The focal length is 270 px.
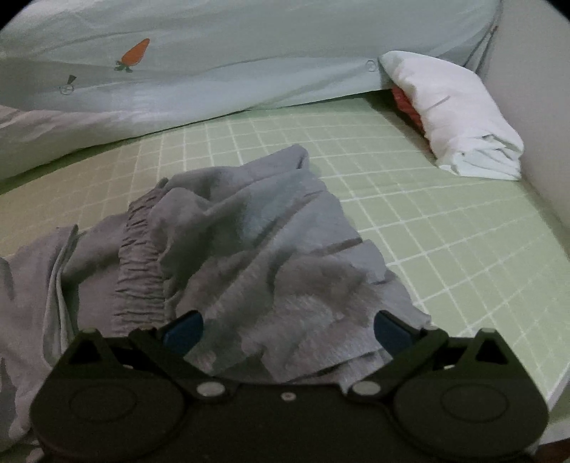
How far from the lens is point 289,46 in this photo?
35.5 cm

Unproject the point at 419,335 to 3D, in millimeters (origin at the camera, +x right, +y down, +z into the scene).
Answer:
(48, 33, 88)

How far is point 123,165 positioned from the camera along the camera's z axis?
332 mm

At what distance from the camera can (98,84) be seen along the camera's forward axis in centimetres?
27.3

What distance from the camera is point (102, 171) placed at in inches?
12.68

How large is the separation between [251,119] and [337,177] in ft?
0.671

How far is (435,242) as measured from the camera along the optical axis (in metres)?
0.271

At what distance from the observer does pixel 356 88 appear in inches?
18.41

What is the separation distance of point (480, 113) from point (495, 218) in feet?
0.644

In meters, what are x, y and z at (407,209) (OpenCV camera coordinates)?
(0.141, -0.045, 0.302)

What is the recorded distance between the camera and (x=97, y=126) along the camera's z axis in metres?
0.322

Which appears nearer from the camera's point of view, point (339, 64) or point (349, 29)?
point (349, 29)

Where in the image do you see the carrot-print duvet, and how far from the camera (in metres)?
(214, 64), 0.336 metres

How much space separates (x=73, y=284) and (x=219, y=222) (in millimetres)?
168

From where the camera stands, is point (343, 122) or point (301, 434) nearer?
point (301, 434)

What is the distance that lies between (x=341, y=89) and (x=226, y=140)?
0.267m

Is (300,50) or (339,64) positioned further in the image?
(339,64)

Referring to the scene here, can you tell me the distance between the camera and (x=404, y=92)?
0.413 metres
